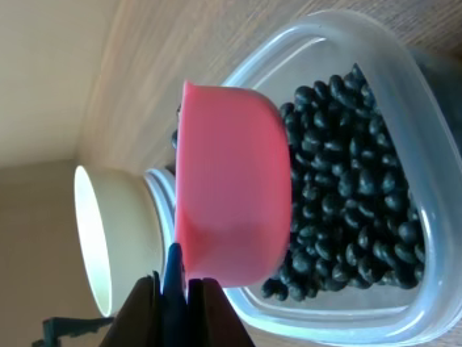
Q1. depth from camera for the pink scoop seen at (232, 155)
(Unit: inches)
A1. 5.1 inches

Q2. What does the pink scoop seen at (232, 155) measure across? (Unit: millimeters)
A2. 35 millimeters

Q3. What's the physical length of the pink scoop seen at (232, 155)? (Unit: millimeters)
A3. 62 millimeters

